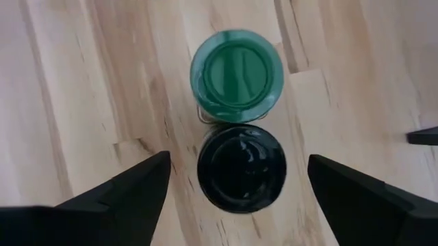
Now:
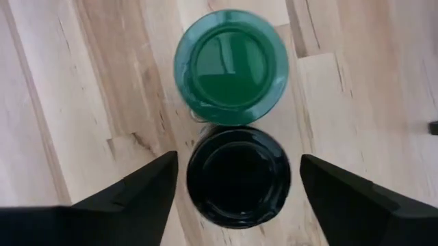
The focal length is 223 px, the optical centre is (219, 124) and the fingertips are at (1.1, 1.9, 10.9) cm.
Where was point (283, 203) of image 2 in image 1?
[278, 193]
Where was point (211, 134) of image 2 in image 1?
[216, 132]
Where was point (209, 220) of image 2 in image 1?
[215, 204]
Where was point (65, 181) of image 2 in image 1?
[70, 182]
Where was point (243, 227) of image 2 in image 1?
[244, 212]
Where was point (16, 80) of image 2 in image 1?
[33, 90]
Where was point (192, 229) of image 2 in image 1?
[192, 233]
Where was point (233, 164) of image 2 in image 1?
[237, 154]
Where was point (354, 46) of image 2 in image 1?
[339, 64]
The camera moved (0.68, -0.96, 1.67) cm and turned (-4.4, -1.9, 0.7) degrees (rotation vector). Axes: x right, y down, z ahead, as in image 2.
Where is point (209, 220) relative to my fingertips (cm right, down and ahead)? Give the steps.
Same point in image 1: (215, 204)
Lens distortion: small
Without the rotation = (215, 204) rotated by (4.4, 1.9, -0.7) degrees = (223, 185)
Disparity in y = 185 - 220 = -35 px
Pixels from centre = 185 - 124 = 61 px
Depth = (focal length × move down - pixels from centre × move ahead) / disparity = (223 × (-0.96) - 61 × 1.67) / (-35) = (-214.08 - 101.87) / (-35) = -315.95 / (-35) = 9.0 cm
Right of the camera = (x - centre x) × depth / focal length = (209 - 219) × 9.0 / 223 = -0.4 cm
Down from the camera = (y - centre y) × depth / focal length = (220 - 124) × 9.0 / 223 = 3.9 cm
Offset = (right, down, depth) - fingertips = (-0.4, 3.9, 9.0) - (1.1, 1.9, 10.9) = (-1.5, 2.0, -1.9) cm
Is that point where the fingertips would close? maybe
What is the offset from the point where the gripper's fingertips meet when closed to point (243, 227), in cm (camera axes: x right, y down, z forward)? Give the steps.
Same point in image 1: (244, 212)
Lens distortion: small
Without the rotation = (244, 212) rotated by (4.4, 1.9, -0.7) degrees = (252, 193)
Disparity in y = 193 - 227 = -34 px
Pixels from centre = 193 - 124 = 69 px
Depth = (focal length × move down - pixels from centre × move ahead) / disparity = (223 × (-0.96) - 69 × 1.67) / (-34) = (-214.08 - 115.23) / (-34) = -329.31 / (-34) = 9.7 cm
Right of the camera = (x - centre x) × depth / focal length = (243 - 219) × 9.7 / 223 = 1.0 cm
Down from the camera = (y - centre y) × depth / focal length = (227 - 124) × 9.7 / 223 = 4.5 cm
Offset = (right, down, depth) - fingertips = (1.0, 4.5, 9.7) - (1.1, 1.9, 10.9) = (-0.1, 2.6, -1.2) cm
Is that point where the fingertips would close? no
